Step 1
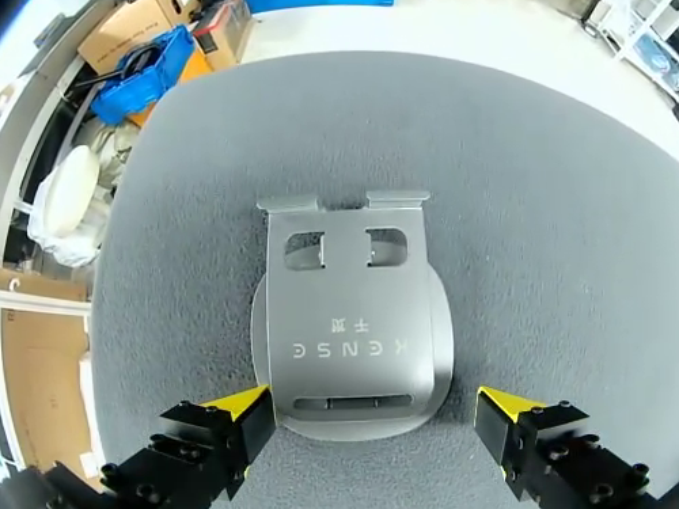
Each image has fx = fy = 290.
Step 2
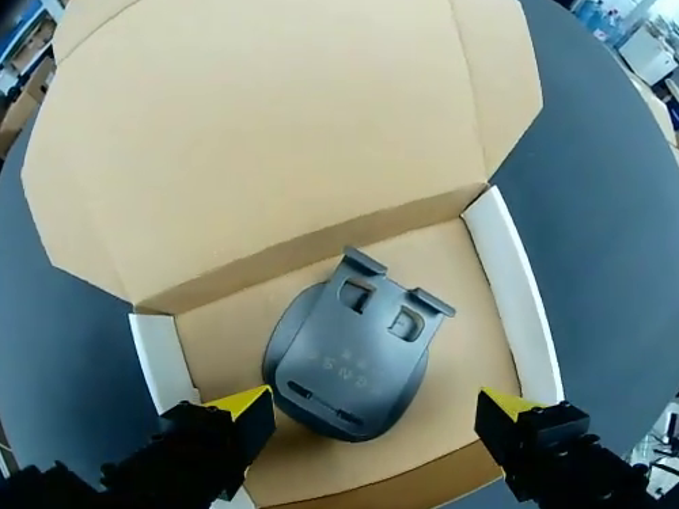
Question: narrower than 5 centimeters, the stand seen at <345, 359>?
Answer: No

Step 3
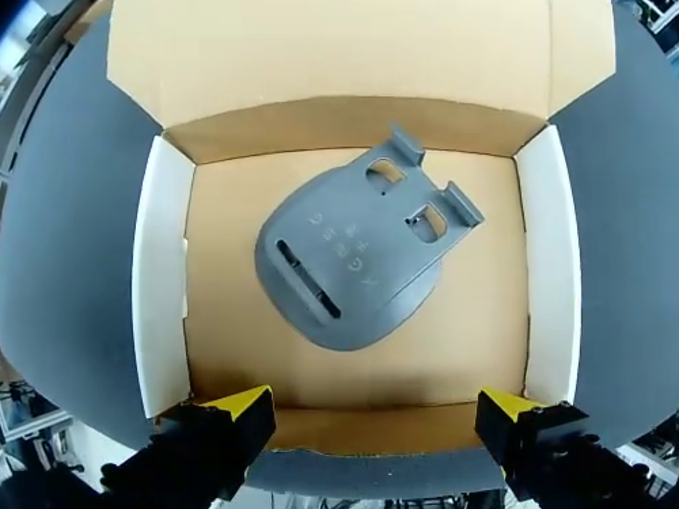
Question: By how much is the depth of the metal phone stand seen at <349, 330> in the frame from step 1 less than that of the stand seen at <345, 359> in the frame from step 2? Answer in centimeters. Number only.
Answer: 3.2

